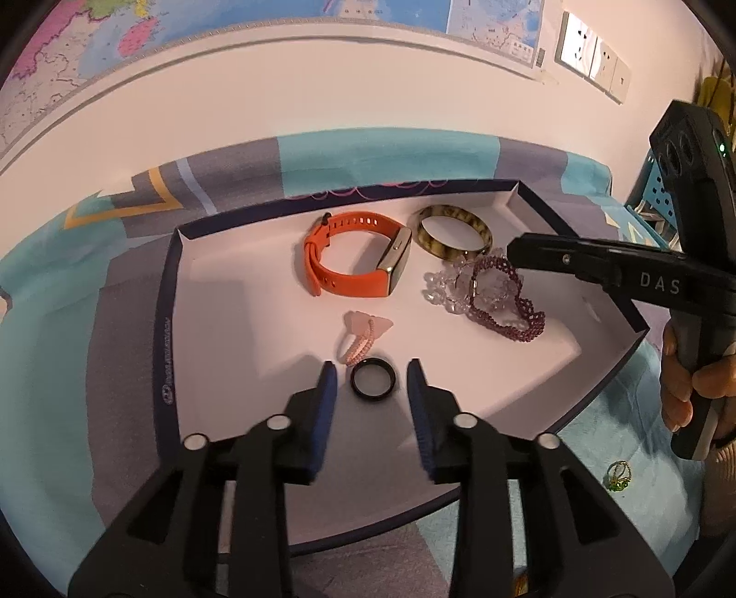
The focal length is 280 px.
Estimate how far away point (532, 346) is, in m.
0.154
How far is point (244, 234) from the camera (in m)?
0.175
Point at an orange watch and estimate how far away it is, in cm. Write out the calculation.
Pixel: (376, 283)
Edges: (304, 252), (408, 255)
Apparent size = √((408 − 304)² + (255 − 252)²) = 104 px
True size ≈ 6.0 cm
Depth = focal length × true size / apparent size = 280 × 6.0 / 104 = 16.2 cm
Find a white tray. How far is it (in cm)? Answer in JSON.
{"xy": [254, 339], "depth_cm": 14.1}
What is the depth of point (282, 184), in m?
0.234
